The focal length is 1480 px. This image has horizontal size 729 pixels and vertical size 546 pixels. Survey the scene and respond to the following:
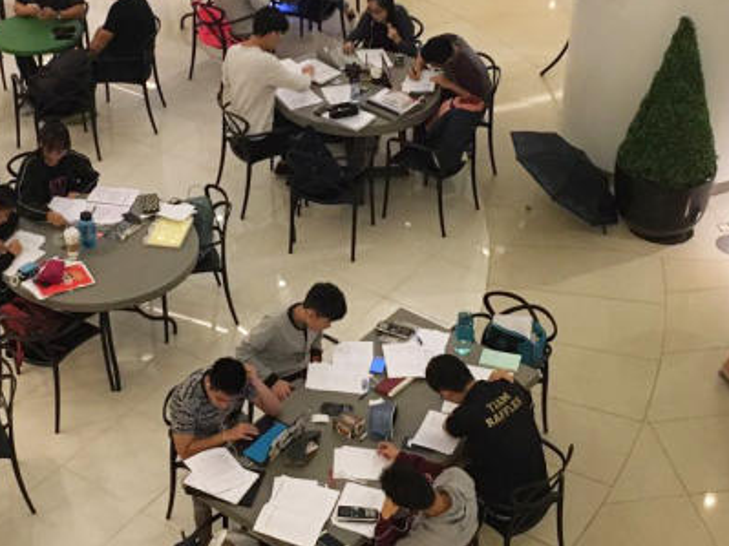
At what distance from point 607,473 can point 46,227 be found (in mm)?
3192

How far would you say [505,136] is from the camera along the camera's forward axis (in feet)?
33.4

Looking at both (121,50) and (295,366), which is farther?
(121,50)

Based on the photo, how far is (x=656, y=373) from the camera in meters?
8.17

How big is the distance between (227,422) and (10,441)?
3.72 ft

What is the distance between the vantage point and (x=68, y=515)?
7.20 m

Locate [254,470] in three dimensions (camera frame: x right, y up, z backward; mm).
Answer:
(-477, -852, -6411)

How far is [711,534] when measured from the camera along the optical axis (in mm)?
7232

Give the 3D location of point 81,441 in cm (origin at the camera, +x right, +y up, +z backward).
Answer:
(-147, -88, -764)

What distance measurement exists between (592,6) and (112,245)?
340 centimetres

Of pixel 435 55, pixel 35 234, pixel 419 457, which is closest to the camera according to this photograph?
pixel 419 457

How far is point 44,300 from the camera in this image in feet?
24.0

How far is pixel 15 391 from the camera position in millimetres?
7974

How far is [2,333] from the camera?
763 centimetres

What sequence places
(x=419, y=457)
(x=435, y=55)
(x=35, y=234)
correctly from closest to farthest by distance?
(x=419, y=457)
(x=35, y=234)
(x=435, y=55)

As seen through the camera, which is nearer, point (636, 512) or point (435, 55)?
point (636, 512)

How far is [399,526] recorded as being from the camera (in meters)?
6.16

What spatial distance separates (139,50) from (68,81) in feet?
2.02

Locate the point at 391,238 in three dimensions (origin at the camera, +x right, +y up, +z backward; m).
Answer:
(0.17, 0.22, -9.19)

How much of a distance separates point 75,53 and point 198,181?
1149 mm

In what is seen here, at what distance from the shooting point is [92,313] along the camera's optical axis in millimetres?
7330

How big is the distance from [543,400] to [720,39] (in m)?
2.74

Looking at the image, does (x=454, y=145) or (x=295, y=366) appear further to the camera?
(x=454, y=145)
